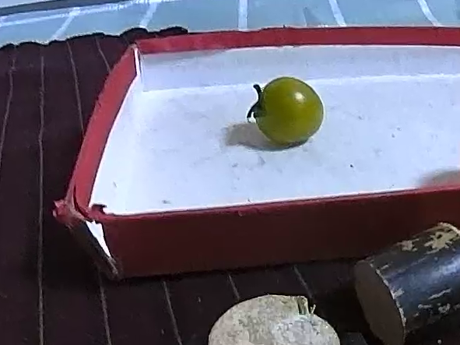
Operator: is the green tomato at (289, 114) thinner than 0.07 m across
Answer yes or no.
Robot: Yes.
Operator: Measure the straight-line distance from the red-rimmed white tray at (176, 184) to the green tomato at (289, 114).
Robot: 0.067 m.
